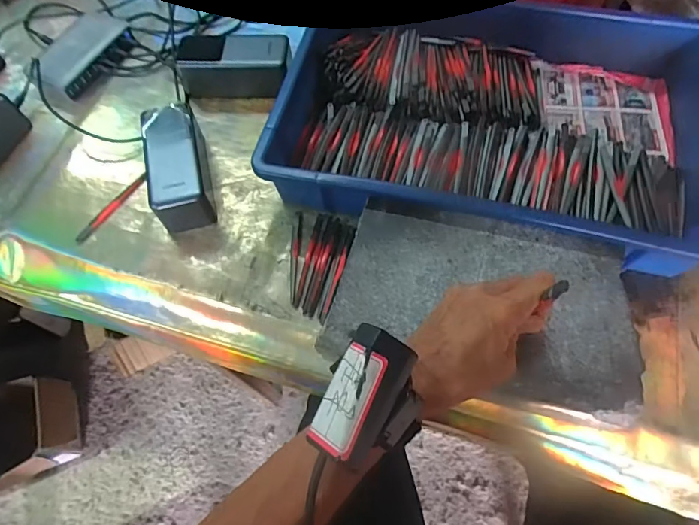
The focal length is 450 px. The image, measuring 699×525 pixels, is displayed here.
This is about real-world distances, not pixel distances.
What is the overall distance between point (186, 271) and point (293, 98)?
207 mm

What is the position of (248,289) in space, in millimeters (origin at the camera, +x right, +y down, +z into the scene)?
(-99, 26, 441)

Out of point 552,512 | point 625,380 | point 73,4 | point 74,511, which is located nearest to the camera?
point 625,380

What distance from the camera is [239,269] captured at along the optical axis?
0.448 metres

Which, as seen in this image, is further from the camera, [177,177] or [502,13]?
[502,13]

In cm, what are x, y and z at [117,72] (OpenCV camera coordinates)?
(-29.1, -23.8, 56.4)

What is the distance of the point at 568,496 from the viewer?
41.3 cm

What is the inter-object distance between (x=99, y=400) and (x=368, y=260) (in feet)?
2.638

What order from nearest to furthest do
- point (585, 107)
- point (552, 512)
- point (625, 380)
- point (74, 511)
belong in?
point (625, 380) → point (552, 512) → point (585, 107) → point (74, 511)

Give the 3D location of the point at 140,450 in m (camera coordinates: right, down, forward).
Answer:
(-0.409, 0.368, 0.878)

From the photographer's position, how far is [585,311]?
36.6 cm

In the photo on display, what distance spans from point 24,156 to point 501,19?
1.909ft

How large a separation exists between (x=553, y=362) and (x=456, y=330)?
0.405 ft

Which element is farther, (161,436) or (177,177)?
(161,436)

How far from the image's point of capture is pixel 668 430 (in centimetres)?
38.1

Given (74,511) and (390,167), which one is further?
(74,511)

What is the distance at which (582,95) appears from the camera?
0.521 m

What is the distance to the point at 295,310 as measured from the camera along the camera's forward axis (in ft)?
1.423

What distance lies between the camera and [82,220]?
18.60 inches

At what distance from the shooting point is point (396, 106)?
49.1cm

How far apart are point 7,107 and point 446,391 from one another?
0.582 meters

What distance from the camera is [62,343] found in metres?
0.915

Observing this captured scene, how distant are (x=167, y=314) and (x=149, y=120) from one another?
0.204 m
